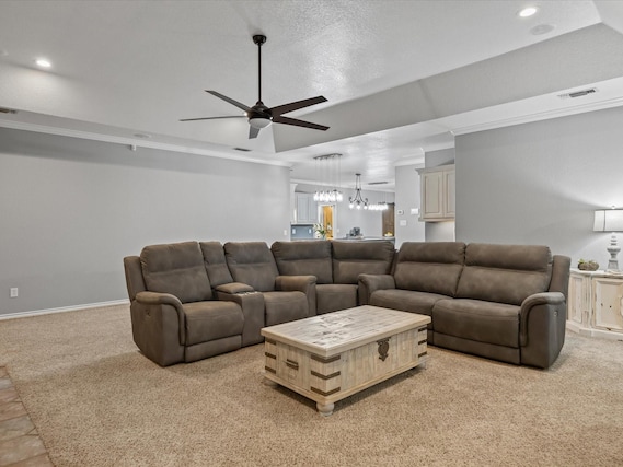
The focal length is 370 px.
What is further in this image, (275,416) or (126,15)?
(126,15)

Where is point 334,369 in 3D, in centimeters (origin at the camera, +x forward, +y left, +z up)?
(242, -15, -89)

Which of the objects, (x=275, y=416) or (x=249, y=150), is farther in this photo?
(x=249, y=150)

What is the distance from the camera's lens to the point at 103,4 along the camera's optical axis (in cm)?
275

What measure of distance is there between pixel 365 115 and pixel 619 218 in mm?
3317

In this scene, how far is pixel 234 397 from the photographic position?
2623mm

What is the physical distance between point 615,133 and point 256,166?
19.0 feet

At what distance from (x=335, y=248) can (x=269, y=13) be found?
3.15m

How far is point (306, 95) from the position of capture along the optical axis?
4.70 meters

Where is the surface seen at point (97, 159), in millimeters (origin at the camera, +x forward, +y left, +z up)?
(5663, 3367, 1172)

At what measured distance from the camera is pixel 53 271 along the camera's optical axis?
522cm

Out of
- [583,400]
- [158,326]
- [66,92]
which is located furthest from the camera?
[66,92]

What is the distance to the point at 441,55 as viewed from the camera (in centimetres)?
365

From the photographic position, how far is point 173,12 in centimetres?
287

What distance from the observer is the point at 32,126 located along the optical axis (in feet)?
16.4

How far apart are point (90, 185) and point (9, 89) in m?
1.83

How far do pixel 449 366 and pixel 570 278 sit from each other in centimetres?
233

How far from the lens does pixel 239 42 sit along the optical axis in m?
3.37

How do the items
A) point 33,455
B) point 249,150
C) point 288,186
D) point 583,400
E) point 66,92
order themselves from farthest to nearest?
point 288,186, point 249,150, point 66,92, point 583,400, point 33,455

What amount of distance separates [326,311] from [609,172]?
374cm

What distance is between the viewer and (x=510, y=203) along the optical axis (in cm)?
530

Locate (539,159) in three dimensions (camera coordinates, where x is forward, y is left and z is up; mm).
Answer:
(5023, -3027, 993)

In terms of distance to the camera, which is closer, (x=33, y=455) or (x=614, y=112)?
(x=33, y=455)
